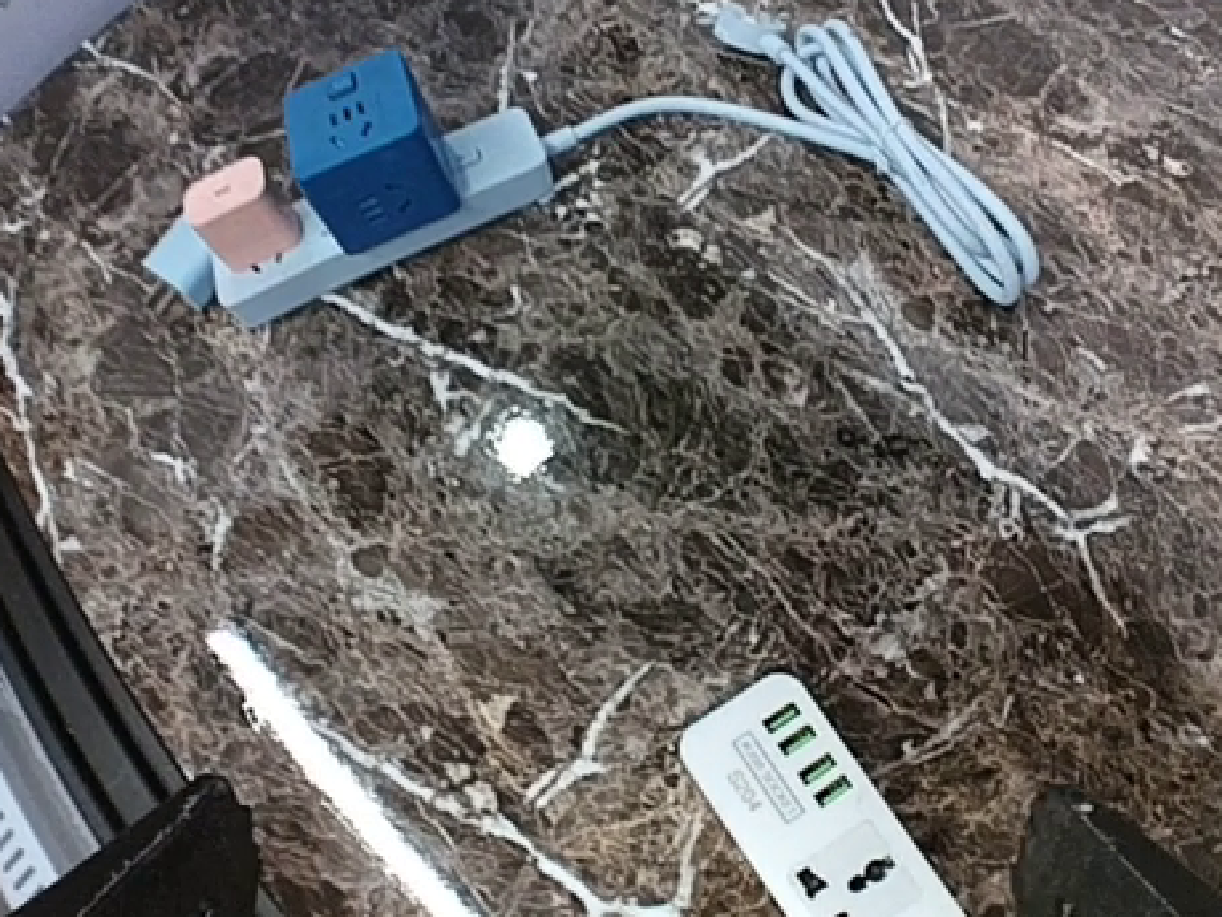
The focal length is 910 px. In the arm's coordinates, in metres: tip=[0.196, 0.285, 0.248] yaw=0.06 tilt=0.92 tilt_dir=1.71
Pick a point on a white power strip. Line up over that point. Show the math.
White power strip: at (771, 764)
Where the gripper would land: (716, 820)
Offset right in the picture ≈ 0.020 m
Offset up in the picture ≈ 0.019 m
Picture right, in the arm's axes = (cos(yaw), sin(yaw)) = (cos(0.06), sin(0.06)) = (0.998, 0.060)
Picture up, in the arm's axes = (-sin(yaw), cos(yaw)) = (-0.060, 0.998)
Move = offset right × picture right + offset up × picture up = 0.020 × (0.998, 0.060) + 0.019 × (-0.060, 0.998) = (0.019, 0.020) m
Target = tip + move = (0.196, 0.285) + (0.019, 0.020) = (0.215, 0.305) m
Distance to move = √(0.019² + 0.020²) = 0.028 m
Lined up before the move (within 0.02 m)? 0.028 ≥ 0.02, so no
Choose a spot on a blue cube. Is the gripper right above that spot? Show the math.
Blue cube: at (375, 168)
Where the gripper would land: (716, 820)
Offset right in the picture ≈ -0.129 m
Offset up in the picture ≈ 0.249 m
Picture right, in the arm's axes = (cos(yaw), sin(yaw)) = (cos(0.06), sin(0.06)) = (0.998, 0.060)
Picture up, in the arm's axes = (-sin(yaw), cos(yaw)) = (-0.060, 0.998)
Move = offset right × picture right + offset up × picture up = -0.129 × (0.998, 0.060) + 0.249 × (-0.060, 0.998) = (-0.144, 0.241) m
Target = tip + move = (0.196, 0.285) + (-0.144, 0.241) = (0.052, 0.526) m
Distance to move = √((-0.144)² + 0.241²) = 0.281 m
Lined up (within 0.02 m)? 0.281 ≥ 0.02, so no
